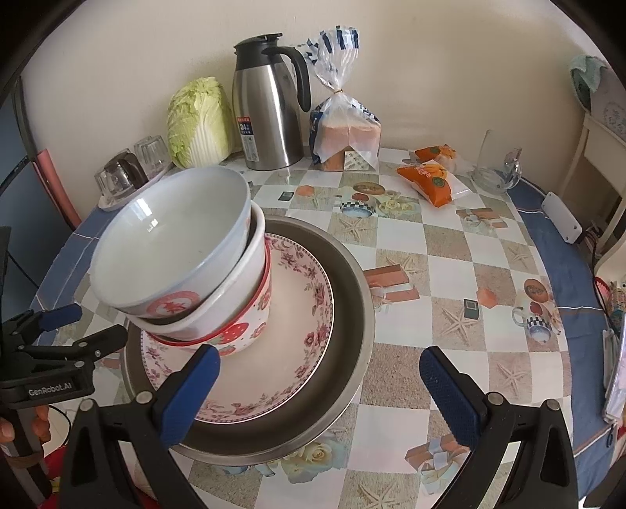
Distance of point x=445, y=226 from the lens? Roughly is fine.
Approximately 31 centimeters.

For this image, determine the depth of point x=432, y=342. Roughly is fine.
Roughly 22 centimeters from the viewpoint.

Depth of point x=475, y=283 from the viewer? Roughly is fine.
Roughly 25 centimeters.

Tell me which of point x=421, y=309 and point x=164, y=290 is more distant from the lens.
Point x=421, y=309 is the farther one.

In terms of depth, which comes first from the camera: point x=310, y=390 or point x=506, y=360?
Point x=310, y=390 is in front.

